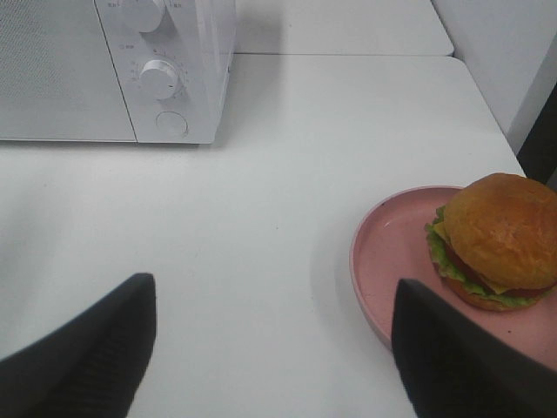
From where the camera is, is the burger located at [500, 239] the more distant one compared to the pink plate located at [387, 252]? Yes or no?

no

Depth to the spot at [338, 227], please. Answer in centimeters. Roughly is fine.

44

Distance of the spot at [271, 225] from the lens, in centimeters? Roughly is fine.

44

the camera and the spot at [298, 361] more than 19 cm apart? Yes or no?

yes

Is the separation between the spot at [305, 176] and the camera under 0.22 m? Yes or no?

no

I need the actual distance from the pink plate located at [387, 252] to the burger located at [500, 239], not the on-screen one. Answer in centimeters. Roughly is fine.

11

